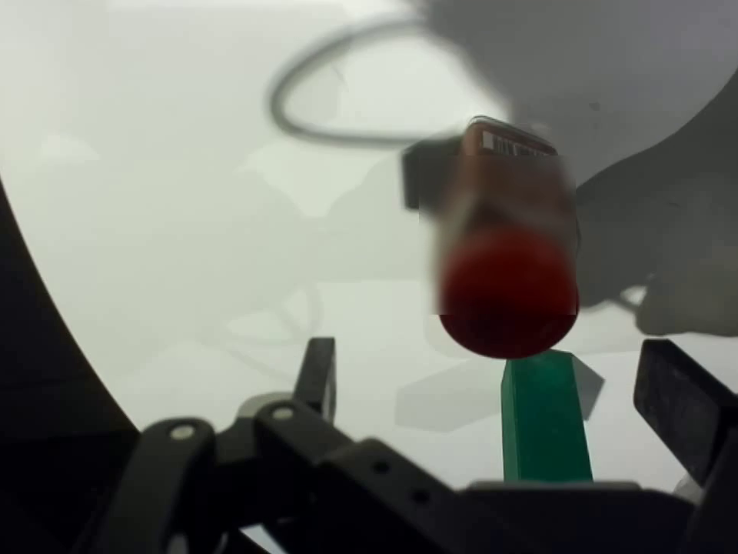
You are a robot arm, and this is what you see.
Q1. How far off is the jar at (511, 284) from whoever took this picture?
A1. Approximately 0.171 m.

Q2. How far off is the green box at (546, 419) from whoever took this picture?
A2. Approximately 0.279 m.

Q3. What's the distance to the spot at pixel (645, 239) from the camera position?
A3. Approximately 0.272 m.

